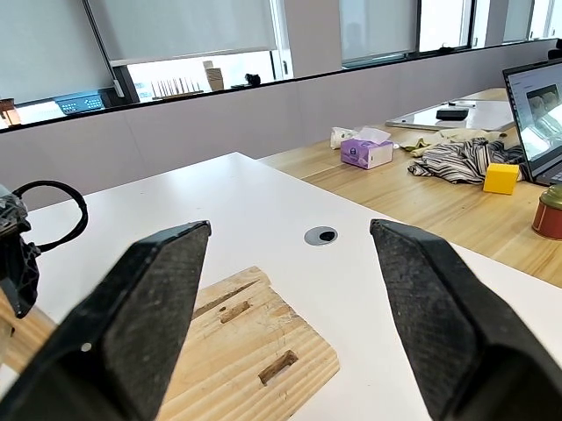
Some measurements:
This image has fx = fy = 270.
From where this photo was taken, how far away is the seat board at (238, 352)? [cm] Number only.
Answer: 25.8
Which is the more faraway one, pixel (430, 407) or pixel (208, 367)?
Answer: pixel (208, 367)
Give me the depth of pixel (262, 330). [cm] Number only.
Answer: 27.8
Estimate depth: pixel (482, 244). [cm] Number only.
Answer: 40.2
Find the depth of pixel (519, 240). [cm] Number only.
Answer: 39.5
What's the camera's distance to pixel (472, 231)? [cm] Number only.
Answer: 43.3
